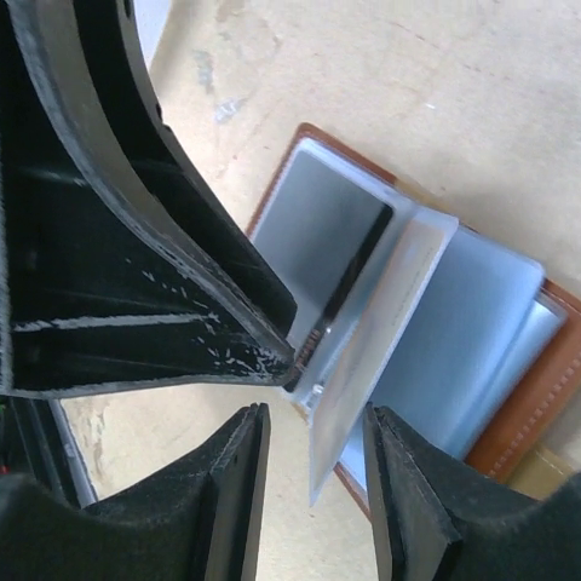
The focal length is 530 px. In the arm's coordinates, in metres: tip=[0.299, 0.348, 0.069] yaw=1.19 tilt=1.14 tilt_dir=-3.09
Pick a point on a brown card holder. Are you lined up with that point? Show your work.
Brown card holder: at (507, 448)
Going straight down, the gripper lands at: (421, 388)
Error right in the picture ~ 0.038 m
Error up in the picture ~ -0.017 m
Picture right, in the arm's axes = (cos(yaw), sin(yaw)) = (cos(1.19), sin(1.19)) = (0.372, 0.928)
Picture up, in the arm's axes = (-sin(yaw), cos(yaw)) = (-0.928, 0.372)
Move = error right * picture right + error up * picture up = 0.038 * (0.372, 0.928) + (-0.017) * (-0.928, 0.372) = (0.030, 0.029) m
New position = tip + move = (0.299, 0.348) + (0.030, 0.029) = (0.329, 0.377) m
Length of the move = sqrt(0.030**2 + 0.029**2) = 0.042 m
Lined up (within 0.02 m)? 0.042 >= 0.02, so no
